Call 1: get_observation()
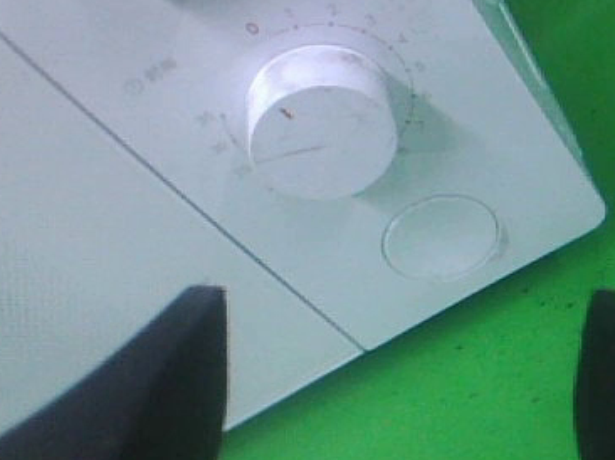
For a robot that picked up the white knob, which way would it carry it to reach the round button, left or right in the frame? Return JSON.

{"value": "right"}

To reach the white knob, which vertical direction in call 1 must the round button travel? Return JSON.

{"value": "up"}

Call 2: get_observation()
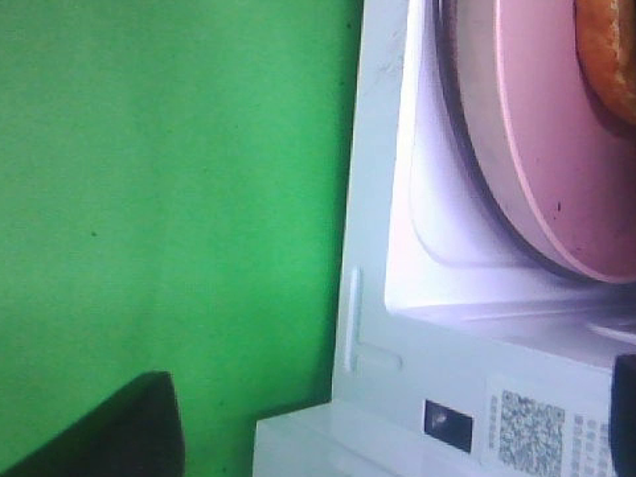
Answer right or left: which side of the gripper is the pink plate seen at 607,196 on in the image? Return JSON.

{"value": "right"}

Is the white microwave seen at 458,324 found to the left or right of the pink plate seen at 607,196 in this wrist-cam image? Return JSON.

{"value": "left"}

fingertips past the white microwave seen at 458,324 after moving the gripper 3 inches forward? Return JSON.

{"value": false}

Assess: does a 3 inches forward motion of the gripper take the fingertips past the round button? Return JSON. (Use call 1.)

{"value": false}

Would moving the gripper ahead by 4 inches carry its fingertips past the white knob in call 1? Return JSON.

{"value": true}

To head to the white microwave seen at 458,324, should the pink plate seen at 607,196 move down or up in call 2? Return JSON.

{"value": "down"}

